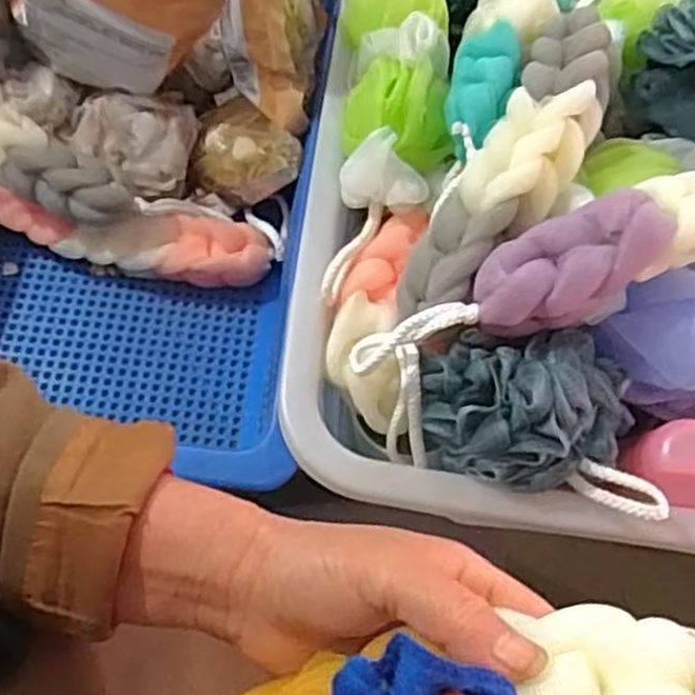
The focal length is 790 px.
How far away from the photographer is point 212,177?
0.691 metres

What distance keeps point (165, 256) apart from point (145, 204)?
4.4 centimetres

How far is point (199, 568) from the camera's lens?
31.8 centimetres

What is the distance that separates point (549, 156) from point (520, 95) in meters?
0.046

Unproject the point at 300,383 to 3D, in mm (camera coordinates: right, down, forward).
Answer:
(-29, 22, 495)

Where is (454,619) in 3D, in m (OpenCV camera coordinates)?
(0.036, 0.091, 0.269)

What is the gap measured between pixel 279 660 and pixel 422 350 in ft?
0.734

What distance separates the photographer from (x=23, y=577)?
1.065ft

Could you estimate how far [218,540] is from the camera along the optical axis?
31.7cm

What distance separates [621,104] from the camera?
0.571m

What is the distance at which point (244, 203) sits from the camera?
27.39 inches

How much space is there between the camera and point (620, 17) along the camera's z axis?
0.583 meters

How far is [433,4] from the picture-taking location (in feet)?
1.787

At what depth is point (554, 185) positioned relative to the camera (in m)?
0.484

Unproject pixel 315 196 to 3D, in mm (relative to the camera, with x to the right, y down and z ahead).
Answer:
(-22, -104, 541)
